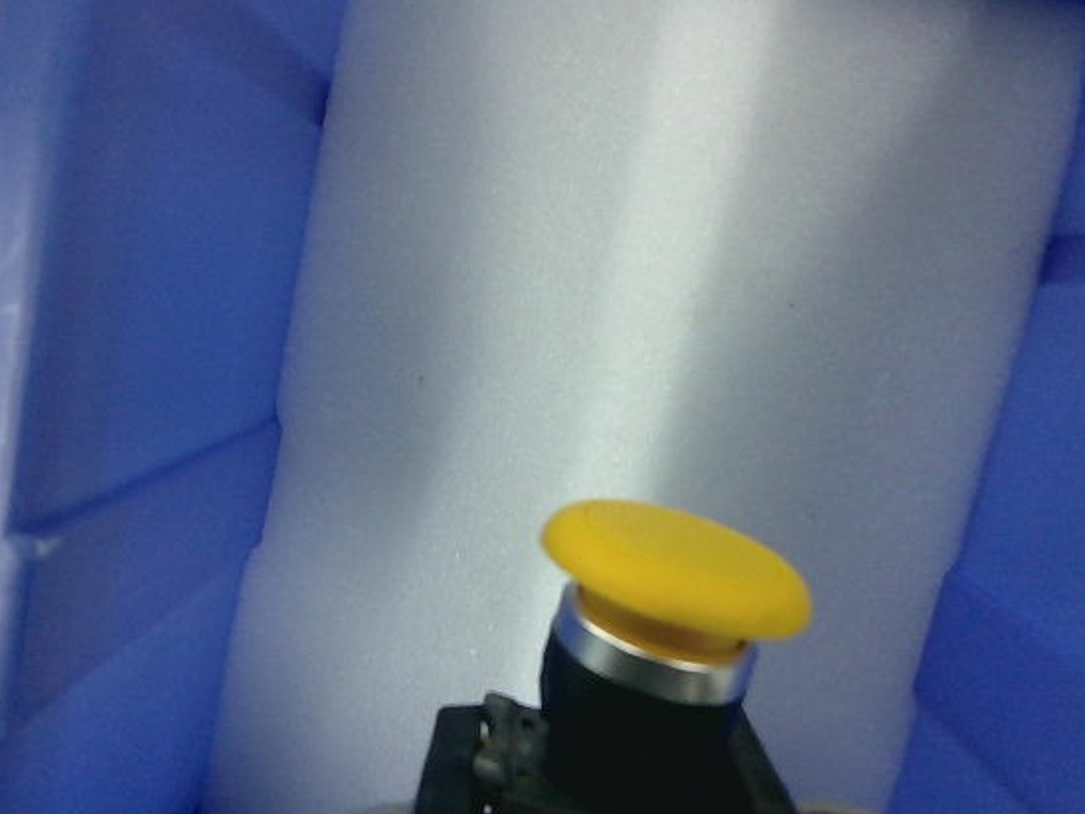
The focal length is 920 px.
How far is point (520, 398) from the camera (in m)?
0.228
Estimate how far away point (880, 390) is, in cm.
22.4
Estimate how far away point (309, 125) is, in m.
0.209
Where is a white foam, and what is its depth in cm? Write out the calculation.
Location: (672, 232)
Endpoints: (288, 360), (973, 482)
Apparent span = √((973 - 288)² + (482 - 360)²) = 696 px
True span ≈ 17.2 cm
Depth = focal length · true span / apparent span = 920 · 17.2 / 696 = 22.7 cm
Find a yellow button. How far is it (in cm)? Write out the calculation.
Location: (672, 583)
Endpoints: (542, 541), (803, 628)
Apparent span = √((803 - 542)² + (628 - 541)²) = 275 px
True span ≈ 4.1 cm
Depth = focal length · true span / apparent span = 920 · 4.1 / 275 = 13.7 cm
